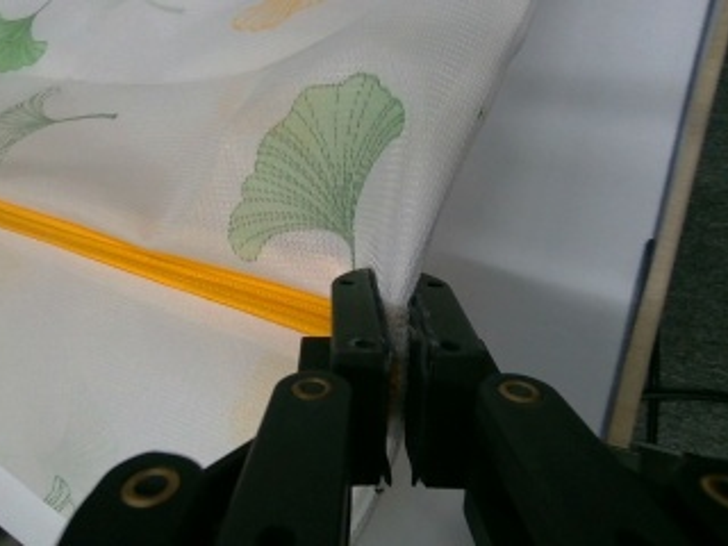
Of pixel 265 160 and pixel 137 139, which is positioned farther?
pixel 137 139

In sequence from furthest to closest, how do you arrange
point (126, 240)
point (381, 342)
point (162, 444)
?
point (126, 240), point (162, 444), point (381, 342)

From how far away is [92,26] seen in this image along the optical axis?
218 millimetres

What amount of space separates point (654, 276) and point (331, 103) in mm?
90

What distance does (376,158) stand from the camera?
0.379 ft

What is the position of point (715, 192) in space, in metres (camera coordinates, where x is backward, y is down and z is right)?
(-0.759, -0.120, 0.520)

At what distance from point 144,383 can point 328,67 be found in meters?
0.104

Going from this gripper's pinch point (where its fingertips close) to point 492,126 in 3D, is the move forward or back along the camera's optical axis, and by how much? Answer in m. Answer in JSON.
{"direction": "forward", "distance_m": 0.025}

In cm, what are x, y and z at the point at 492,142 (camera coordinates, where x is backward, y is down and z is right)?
(-13.9, -3.6, 3.5)

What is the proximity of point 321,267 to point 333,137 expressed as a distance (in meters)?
0.034

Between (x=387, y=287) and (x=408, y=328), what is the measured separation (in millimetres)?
11

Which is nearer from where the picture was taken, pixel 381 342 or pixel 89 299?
pixel 381 342

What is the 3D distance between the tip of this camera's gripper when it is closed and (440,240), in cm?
3.5

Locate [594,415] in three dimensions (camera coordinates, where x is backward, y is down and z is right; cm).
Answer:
(-11.9, 3.3, 5.4)

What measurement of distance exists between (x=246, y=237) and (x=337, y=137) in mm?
35

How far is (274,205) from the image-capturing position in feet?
0.421

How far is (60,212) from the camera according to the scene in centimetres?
17.0

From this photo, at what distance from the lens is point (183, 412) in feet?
0.426

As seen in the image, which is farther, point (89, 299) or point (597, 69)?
point (89, 299)

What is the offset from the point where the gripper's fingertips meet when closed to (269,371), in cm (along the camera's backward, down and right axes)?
(-0.6, 1.8, -2.5)

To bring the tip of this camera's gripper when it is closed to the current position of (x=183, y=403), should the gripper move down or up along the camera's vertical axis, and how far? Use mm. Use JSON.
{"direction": "down", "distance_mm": 29}

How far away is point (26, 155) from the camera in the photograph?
188 millimetres

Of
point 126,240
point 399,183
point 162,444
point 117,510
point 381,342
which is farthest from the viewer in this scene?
point 126,240

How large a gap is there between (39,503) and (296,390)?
144mm

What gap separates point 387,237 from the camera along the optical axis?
0.347 ft

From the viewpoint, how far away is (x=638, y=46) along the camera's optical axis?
0.440 ft

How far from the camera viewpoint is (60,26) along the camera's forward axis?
8.92 inches
